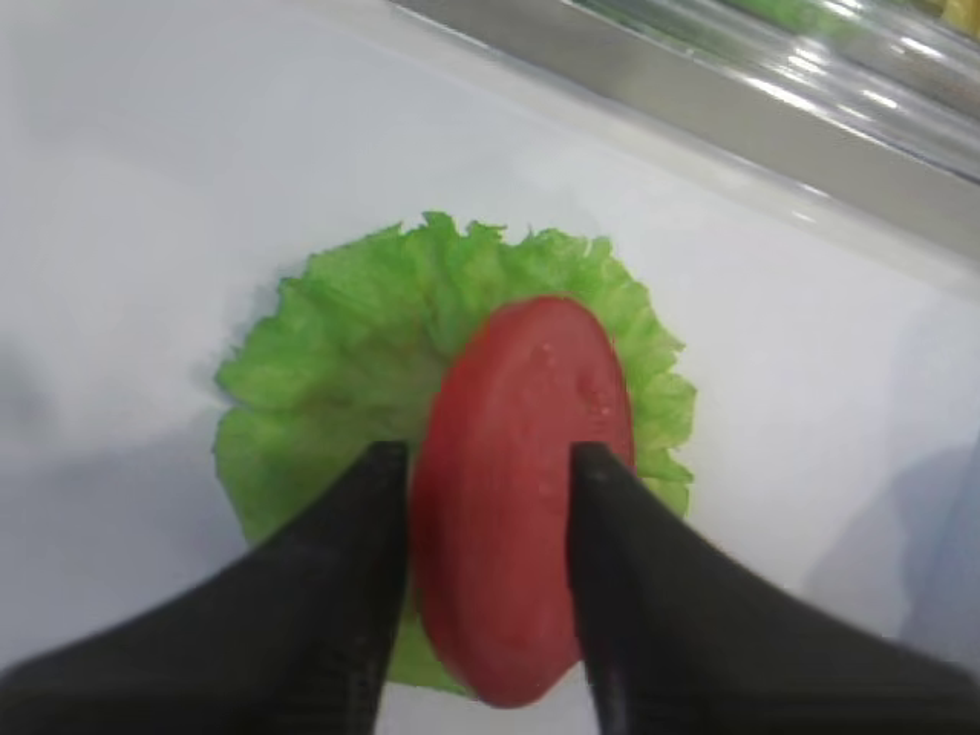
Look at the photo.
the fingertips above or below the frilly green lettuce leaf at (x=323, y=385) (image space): below
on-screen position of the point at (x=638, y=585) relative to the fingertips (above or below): below
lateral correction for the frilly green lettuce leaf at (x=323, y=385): left
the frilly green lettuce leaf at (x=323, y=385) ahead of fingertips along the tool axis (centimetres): 6.3
